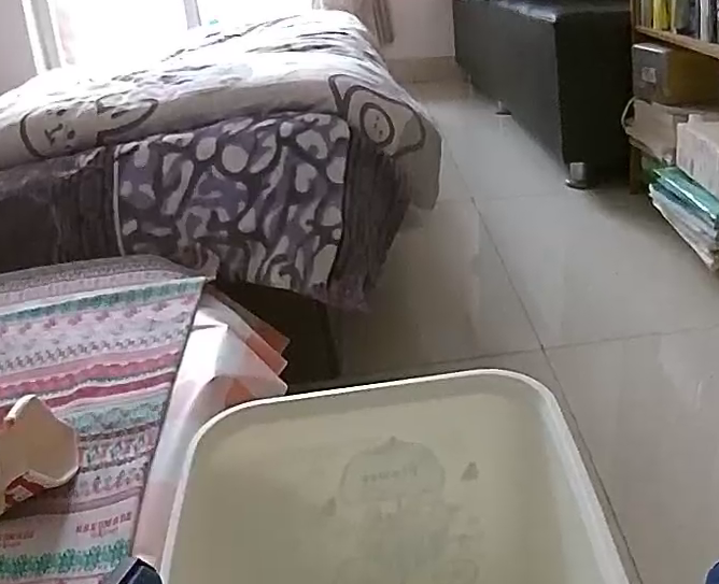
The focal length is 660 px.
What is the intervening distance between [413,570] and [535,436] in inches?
6.78

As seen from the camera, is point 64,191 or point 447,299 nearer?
point 64,191

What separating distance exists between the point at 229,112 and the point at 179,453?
512 millimetres

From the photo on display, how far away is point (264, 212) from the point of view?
2.367 ft

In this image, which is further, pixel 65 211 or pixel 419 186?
pixel 419 186

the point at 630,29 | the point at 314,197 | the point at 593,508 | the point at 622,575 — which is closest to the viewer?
the point at 622,575

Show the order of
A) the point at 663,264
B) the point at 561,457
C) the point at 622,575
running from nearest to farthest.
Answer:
the point at 622,575
the point at 561,457
the point at 663,264

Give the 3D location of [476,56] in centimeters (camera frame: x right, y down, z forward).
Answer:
(37.9, -81.8, 216.1)

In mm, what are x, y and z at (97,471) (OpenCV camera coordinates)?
(-170, 109, 391)

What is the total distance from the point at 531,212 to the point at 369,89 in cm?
58.4

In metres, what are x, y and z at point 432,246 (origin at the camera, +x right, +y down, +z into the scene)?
(0.133, -0.085, 1.229)

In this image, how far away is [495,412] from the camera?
41.8 cm

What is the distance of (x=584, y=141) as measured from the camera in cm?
132.6

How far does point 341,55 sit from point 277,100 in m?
0.23

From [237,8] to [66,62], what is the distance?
821 millimetres

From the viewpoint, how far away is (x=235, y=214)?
0.73m

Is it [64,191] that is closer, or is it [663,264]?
[64,191]

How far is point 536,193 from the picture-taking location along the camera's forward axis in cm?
139.3

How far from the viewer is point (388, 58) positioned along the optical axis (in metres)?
2.66

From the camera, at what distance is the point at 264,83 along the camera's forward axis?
804mm

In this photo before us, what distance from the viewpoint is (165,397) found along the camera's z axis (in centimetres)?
44.4

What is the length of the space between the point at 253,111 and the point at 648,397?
0.60 metres

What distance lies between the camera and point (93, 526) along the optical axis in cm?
34.9
